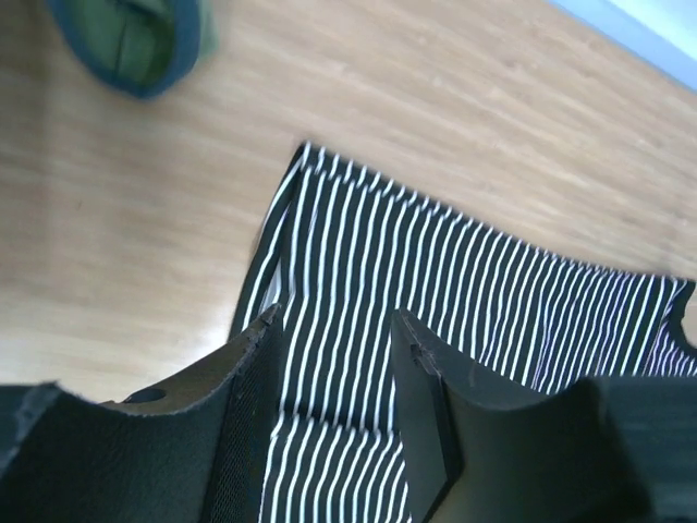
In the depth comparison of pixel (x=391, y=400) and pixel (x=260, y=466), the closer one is pixel (x=260, y=466).
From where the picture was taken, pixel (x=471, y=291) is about 12.3 in away.
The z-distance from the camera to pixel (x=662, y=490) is 1.2 in.
